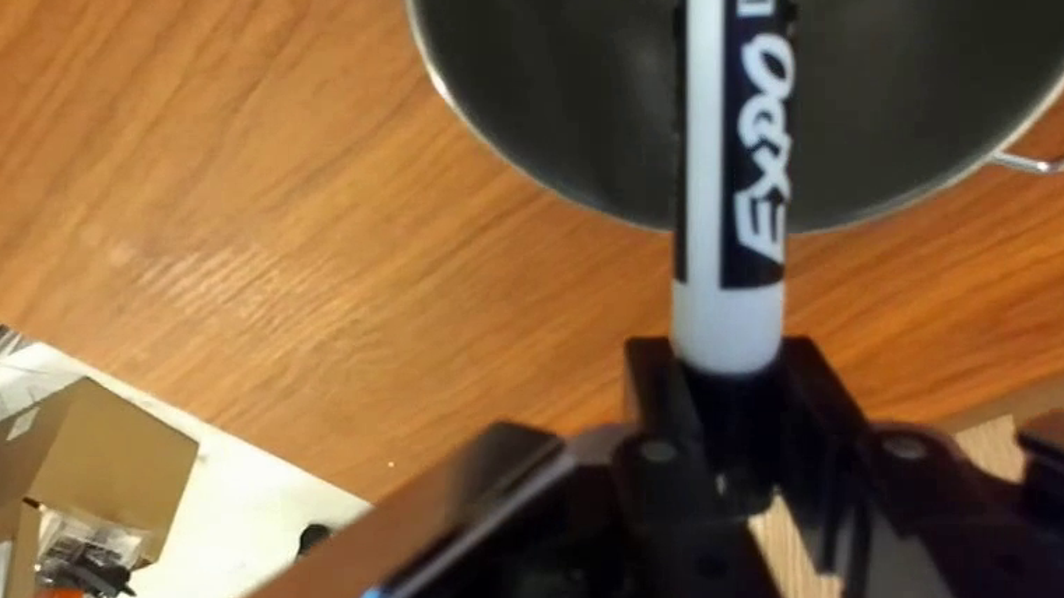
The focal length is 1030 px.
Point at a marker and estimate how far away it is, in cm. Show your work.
Position in the image: (727, 231)
Opposite edges: (680, 80), (796, 80)
Span in pixels = 796 − 680 = 116 px
Real span ≈ 1.5 cm
Distance = focal length × real span / span in pixels = 1030 × 1.5 / 116 = 13.3 cm
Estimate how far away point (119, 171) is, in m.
0.286
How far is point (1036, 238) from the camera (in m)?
0.268
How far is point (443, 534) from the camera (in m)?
0.108
